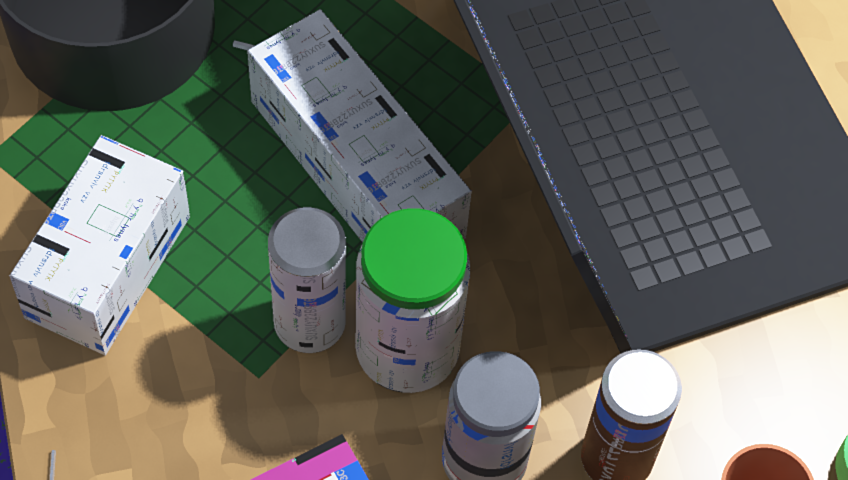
- Tell me the distance from the camera to the can near (308, 279). [meters]
= 1.28
- How much is the distance from the spot at pixel (521, 87) to the can near (308, 279) in meters?
= 0.30
- Please tell me the depth of the laptop near (674, 155) as seen from the camera. [meters]
= 1.47
- Distance of the box near (350, 128) from the lens in meters?
= 1.39
- what is distance of the jar near (491, 418) to the camera
[meters]
= 1.23
- The spot at pixel (212, 125) — depth in meters?
= 1.48
- Quick one: depth of the spot at pixel (292, 322) in meters?
= 1.34
- Along the viewing direction, how far away is the spot at pixel (642, 451) in meters?
= 1.28
